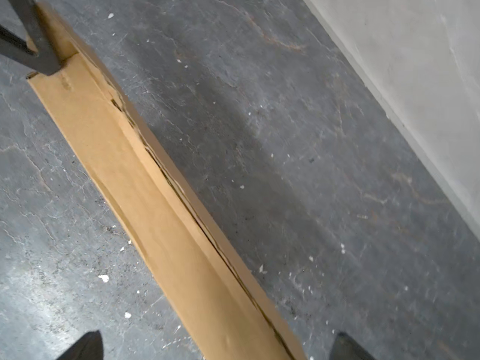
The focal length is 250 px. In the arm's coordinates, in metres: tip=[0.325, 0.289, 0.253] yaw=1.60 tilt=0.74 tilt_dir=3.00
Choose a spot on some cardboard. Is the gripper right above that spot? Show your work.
Cardboard: pixel (249, 345)
Going straight down, the gripper lands at: (194, 311)
Error right in the picture ≈ 0.036 m
Error up in the picture ≈ -0.020 m
Picture right, in the arm's axes = (cos(yaw), sin(yaw)) = (cos(1.60), sin(1.60)) = (-0.029, 1.000)
Picture up, in the arm's axes = (-sin(yaw), cos(yaw)) = (-1.000, -0.029)
Move = error right × picture right + error up × picture up = 0.036 × (-0.029, 1.000) + (-0.020) × (-1.000, -0.029) = (0.019, 0.037) m
Goal = tip + move = (0.325, 0.289) + (0.019, 0.037) = (0.344, 0.326) m
Distance to move = √(0.019² + 0.037²) = 0.042 m
Lined up (within 0.02 m)? 0.042 ≥ 0.02, so no
